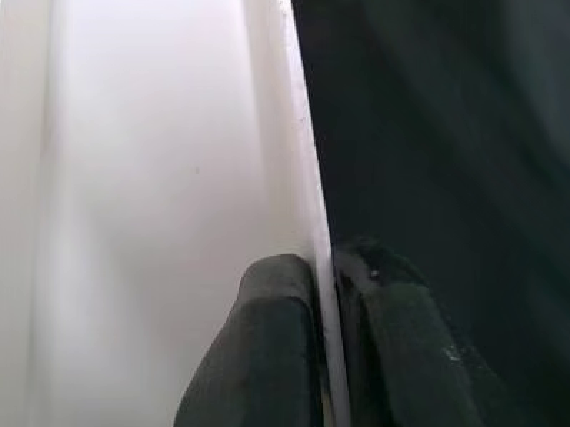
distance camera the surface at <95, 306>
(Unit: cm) It's 13.4 cm away.
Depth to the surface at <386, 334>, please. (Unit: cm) Its depth is about 6.6 cm.
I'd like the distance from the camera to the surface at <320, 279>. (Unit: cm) That's 8.7 cm.
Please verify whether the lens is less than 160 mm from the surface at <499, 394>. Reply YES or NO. YES
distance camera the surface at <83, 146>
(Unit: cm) Its depth is about 15.7 cm.
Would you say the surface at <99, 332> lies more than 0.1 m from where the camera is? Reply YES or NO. YES
